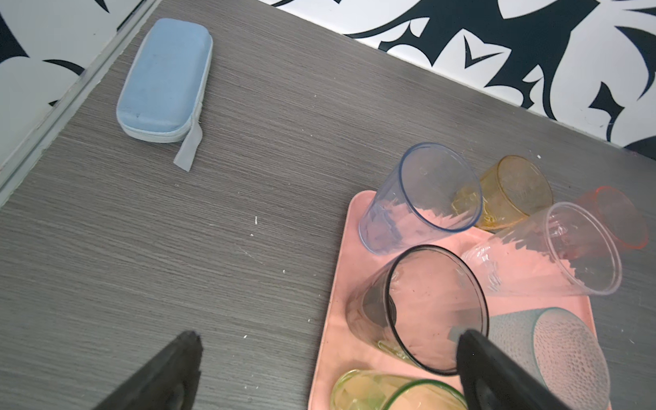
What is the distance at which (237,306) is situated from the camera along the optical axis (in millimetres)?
294

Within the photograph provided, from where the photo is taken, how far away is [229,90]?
389 millimetres

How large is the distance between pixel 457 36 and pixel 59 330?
2.242 ft

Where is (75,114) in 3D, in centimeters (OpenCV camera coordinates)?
(-30.7, -10.3, 32.1)

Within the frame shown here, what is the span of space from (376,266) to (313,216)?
100 millimetres

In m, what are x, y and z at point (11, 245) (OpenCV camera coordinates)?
(-0.309, 0.037, 0.264)

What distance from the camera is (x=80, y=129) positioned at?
31.7cm

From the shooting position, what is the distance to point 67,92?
15.02 inches

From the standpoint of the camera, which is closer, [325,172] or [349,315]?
[349,315]

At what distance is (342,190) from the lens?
37.8cm

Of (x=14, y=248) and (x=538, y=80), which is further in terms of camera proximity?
(x=538, y=80)

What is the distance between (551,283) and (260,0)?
1.895 feet

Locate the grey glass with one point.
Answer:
(424, 310)

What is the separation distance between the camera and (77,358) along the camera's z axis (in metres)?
0.249

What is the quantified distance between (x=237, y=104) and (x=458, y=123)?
0.384 metres

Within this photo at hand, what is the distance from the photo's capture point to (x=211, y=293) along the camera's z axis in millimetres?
293

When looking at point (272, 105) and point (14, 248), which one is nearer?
point (14, 248)

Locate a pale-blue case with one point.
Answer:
[163, 84]

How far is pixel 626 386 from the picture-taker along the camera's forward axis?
1.245ft
